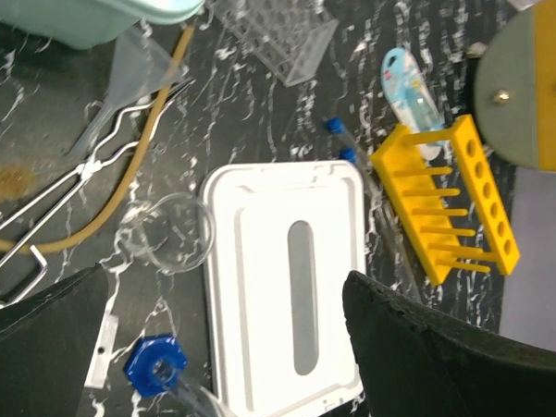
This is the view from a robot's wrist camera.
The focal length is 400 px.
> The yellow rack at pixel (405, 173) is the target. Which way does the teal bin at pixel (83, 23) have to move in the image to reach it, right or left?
Right
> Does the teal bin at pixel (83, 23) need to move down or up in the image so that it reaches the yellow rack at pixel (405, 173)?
Down
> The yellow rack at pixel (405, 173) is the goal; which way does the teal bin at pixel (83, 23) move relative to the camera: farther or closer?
Farther
